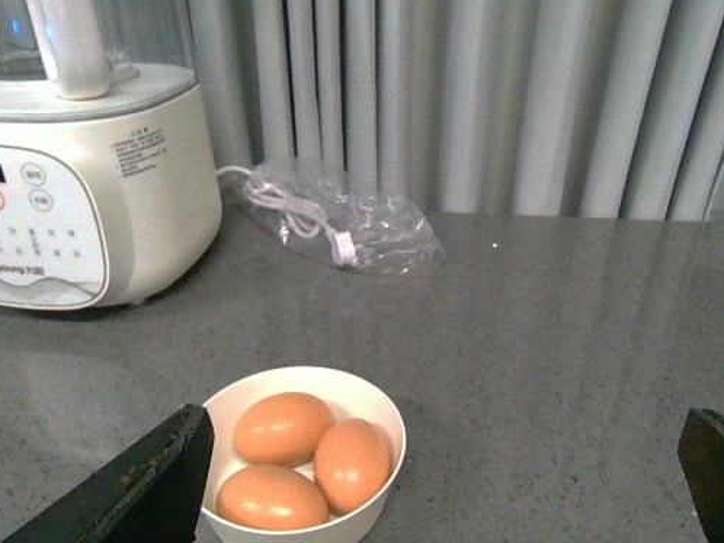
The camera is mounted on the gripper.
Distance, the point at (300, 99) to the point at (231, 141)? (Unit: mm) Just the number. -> 94
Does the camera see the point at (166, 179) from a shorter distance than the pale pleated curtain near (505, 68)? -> yep
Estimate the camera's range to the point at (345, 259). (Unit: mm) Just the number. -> 555
